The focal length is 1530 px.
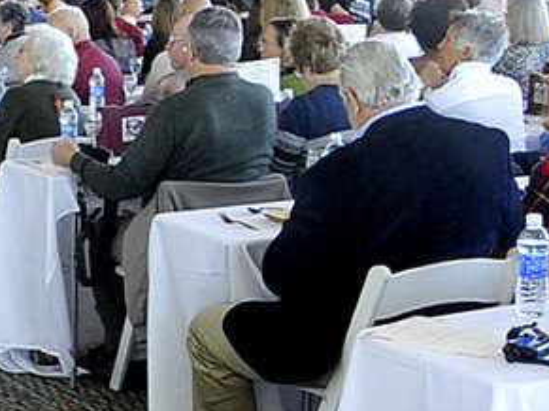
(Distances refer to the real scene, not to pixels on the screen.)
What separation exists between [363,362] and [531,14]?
4.33 m

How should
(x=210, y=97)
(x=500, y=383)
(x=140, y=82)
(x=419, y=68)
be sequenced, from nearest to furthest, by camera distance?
(x=500, y=383)
(x=210, y=97)
(x=419, y=68)
(x=140, y=82)

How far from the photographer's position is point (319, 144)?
4.92m

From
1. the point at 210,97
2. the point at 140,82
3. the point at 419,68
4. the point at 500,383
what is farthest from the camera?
the point at 140,82

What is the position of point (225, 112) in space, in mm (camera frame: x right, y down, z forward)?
(-143, -269, 4451)

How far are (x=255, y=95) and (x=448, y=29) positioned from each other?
1.46m

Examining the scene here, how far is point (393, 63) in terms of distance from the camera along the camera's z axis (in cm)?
375

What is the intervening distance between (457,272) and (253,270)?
2.54ft

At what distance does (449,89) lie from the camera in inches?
177

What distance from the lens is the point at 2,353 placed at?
492cm

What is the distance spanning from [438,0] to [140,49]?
315cm

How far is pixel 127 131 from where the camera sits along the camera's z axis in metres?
5.14

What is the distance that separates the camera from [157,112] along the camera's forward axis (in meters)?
4.46

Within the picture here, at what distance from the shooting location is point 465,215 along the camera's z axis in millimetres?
3434

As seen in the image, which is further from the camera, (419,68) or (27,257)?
(419,68)

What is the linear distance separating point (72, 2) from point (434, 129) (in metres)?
6.20

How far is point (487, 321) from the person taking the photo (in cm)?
288

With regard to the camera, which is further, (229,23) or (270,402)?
(229,23)

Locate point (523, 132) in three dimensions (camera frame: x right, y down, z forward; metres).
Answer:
(0.83, -0.24, 5.25)

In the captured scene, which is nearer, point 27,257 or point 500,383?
point 500,383

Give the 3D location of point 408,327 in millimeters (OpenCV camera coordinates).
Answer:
(239, 218, 2749)

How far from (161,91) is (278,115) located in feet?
4.38

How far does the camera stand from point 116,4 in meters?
8.77
